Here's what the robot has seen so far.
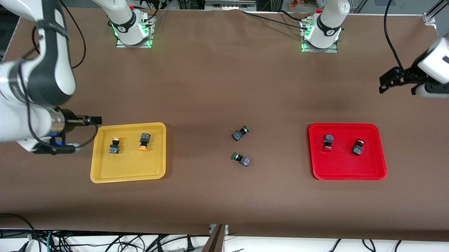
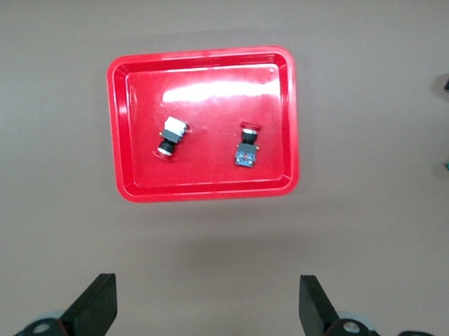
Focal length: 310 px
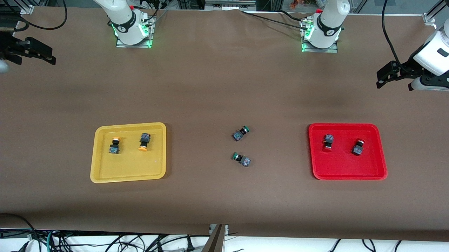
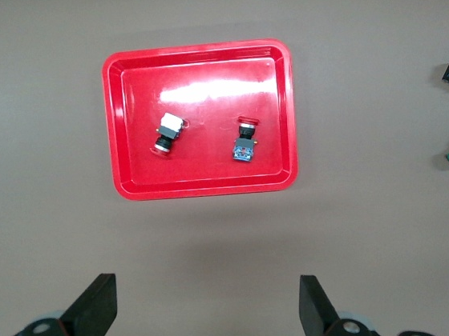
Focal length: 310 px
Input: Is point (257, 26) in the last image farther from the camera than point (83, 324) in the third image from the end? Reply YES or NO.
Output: YES
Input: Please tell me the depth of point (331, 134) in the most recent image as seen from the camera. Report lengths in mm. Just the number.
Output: 565
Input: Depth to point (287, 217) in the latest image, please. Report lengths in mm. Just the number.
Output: 585
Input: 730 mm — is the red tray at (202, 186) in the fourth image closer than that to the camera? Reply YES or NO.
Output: YES
